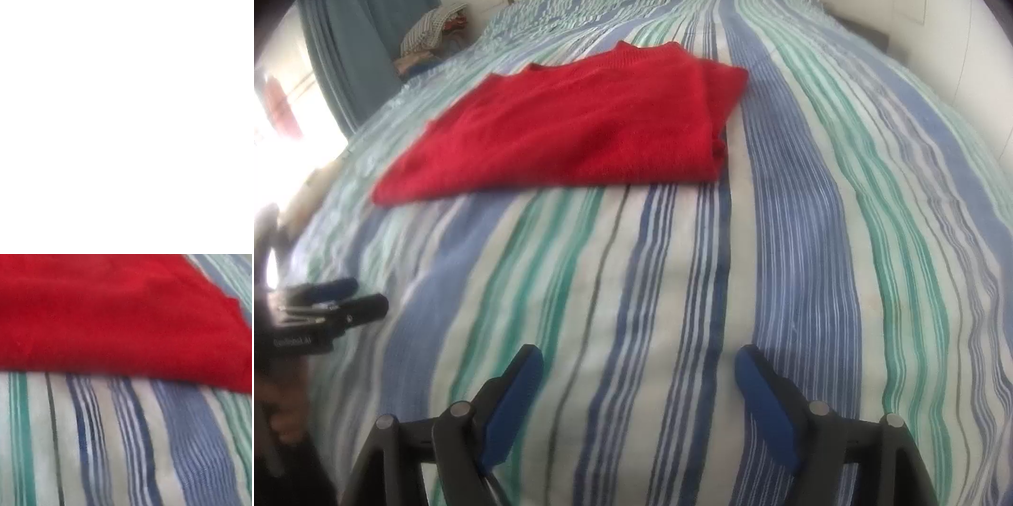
The estimated depth of the red sweater at (66,308) from the camera is 8 inches.
The red sweater at (66,308) and point (123,430) sit about 4 inches from each other.
Between point (126,339) and point (50,394), the more distant from the lens is point (126,339).
From point (35,434) to point (153,276) it is 9 inches.
The scene depth at point (35,434) is 6 inches.
Of point (23,463) and point (153,276), the one sitting further away is point (153,276).
